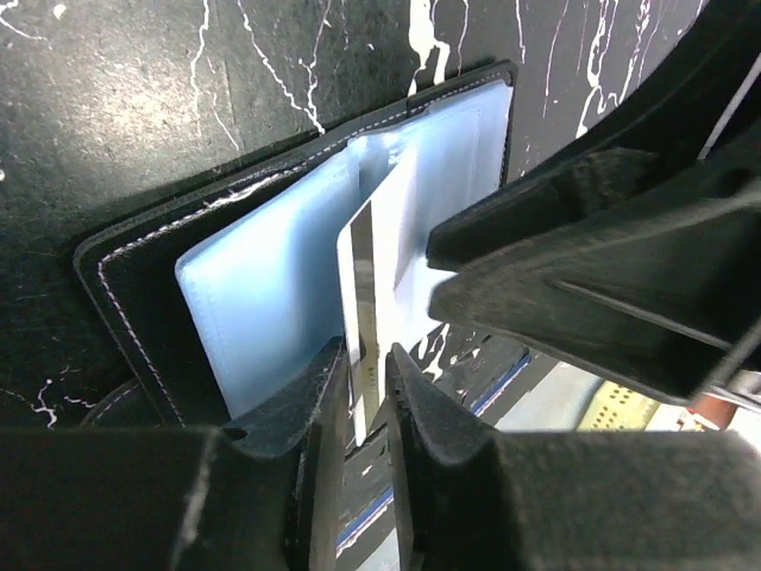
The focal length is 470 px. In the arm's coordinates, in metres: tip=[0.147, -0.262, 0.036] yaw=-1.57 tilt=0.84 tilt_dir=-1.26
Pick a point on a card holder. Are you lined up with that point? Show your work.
Card holder: pixel (125, 264)
Where the gripper would land, going straight down: (366, 348)
Error right in the picture ≈ -0.054 m
Error up in the picture ≈ 0.047 m
Picture right, in the arm's axes = (cos(yaw), sin(yaw)) = (cos(-1.57), sin(-1.57)) = (0.001, -1.000)
Picture up, in the arm's axes = (-sin(yaw), cos(yaw)) = (1.000, 0.001)
Move = error right * picture right + error up * picture up = -0.054 * (0.001, -1.000) + 0.047 * (1.000, 0.001) = (0.047, 0.054) m
New position = tip + move = (0.147, -0.262) + (0.047, 0.054) = (0.194, -0.208) m
Distance to move = sqrt(0.047^2 + 0.054^2) = 0.072 m
Lined up (within 0.02 m)? 0.072 >= 0.02, so no
